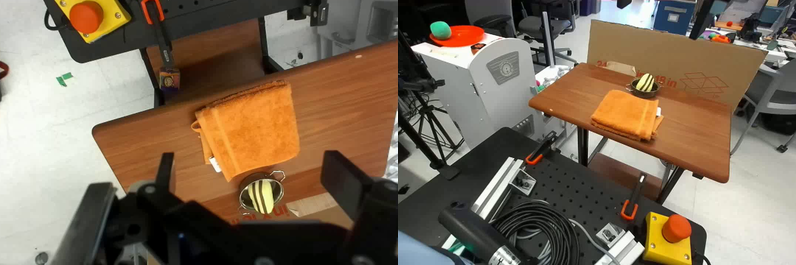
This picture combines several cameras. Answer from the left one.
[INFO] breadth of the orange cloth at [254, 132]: 19.4 centimeters
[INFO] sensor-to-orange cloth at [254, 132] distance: 53.3 centimeters
